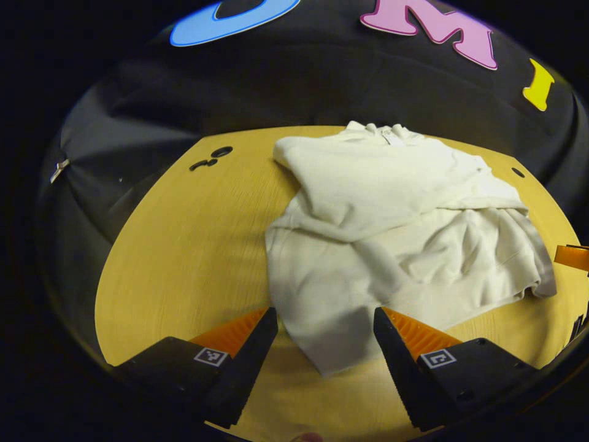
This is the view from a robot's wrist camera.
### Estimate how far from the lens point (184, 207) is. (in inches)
12.3 inches from the camera.

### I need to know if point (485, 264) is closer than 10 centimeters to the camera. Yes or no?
no

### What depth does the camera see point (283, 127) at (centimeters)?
46.8 centimeters from the camera.

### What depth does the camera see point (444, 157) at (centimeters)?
Estimated at 30.7 centimeters.

